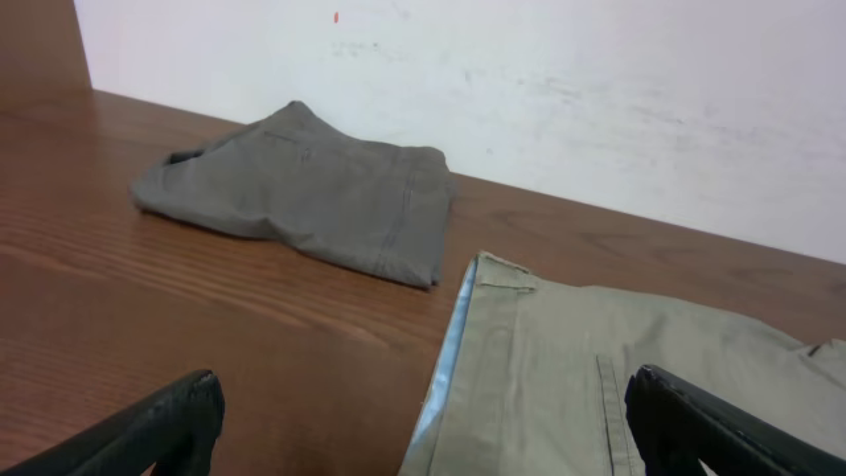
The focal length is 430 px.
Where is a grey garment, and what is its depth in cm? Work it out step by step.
Location: (295, 184)
Endpoints: (198, 149), (445, 219)
Span in the image = sqrt((445 - 198)**2 + (219 - 149)**2) = 257 px
Physical span ~ 26.9 cm
Depth = focal length * physical span / span in the image = 430 * 26.9 / 257 = 45.0 cm
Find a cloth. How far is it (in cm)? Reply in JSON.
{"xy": [559, 339], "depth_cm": 36.0}
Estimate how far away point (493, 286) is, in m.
0.399
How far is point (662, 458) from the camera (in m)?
0.082
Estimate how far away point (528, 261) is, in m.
0.454
